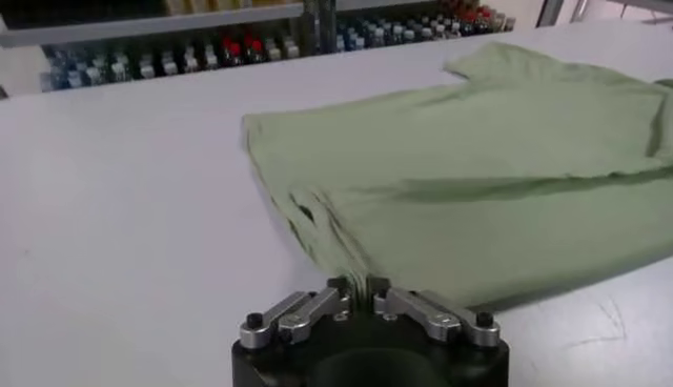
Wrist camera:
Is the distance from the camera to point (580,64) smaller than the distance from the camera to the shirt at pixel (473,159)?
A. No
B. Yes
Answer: A. No
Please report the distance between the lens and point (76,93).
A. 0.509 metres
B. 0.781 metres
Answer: A. 0.509 metres
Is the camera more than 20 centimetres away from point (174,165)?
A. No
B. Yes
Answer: B. Yes
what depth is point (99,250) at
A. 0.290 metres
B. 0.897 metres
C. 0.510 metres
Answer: A. 0.290 metres
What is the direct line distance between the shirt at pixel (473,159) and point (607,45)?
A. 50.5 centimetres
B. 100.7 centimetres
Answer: A. 50.5 centimetres
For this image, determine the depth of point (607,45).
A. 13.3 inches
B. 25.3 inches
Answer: B. 25.3 inches
